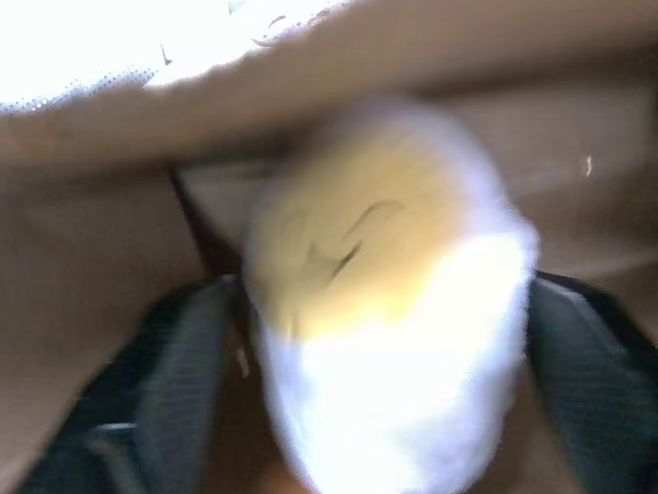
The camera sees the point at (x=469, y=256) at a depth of 3.4 inches.
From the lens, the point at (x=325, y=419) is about 3.4 inches away.
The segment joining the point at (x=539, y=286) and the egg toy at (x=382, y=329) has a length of 1.3 inches.
